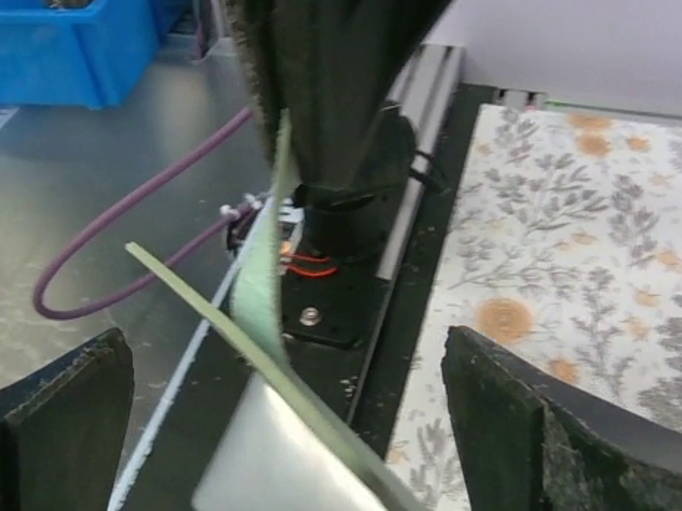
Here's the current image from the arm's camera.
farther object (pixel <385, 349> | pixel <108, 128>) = pixel <108, 128>
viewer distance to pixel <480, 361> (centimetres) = 12.5
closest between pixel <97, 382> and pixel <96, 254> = pixel <97, 382>
